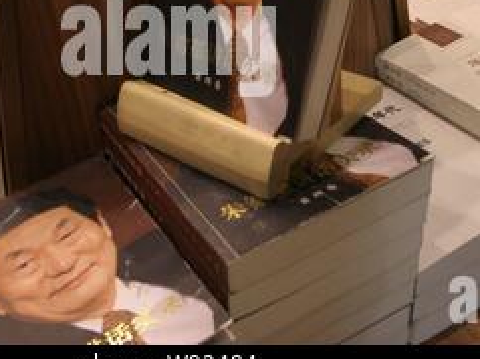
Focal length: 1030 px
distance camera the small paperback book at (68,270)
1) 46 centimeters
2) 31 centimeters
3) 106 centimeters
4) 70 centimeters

4

